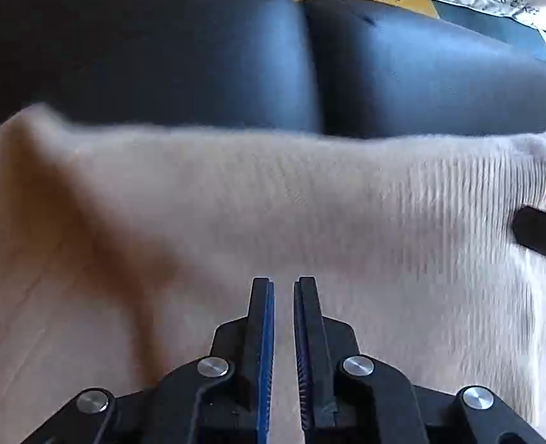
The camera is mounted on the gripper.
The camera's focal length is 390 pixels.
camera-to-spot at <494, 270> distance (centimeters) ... 19.0
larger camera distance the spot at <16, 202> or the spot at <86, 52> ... spot at <86, 52>
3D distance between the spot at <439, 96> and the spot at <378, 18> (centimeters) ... 7.0
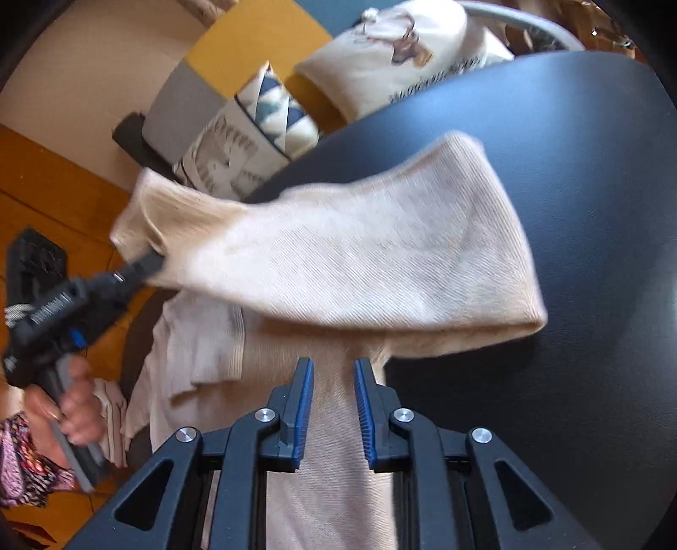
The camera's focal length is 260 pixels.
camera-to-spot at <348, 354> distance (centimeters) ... 16.3
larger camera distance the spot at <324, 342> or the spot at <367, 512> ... spot at <324, 342>
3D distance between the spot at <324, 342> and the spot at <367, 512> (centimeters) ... 11.9
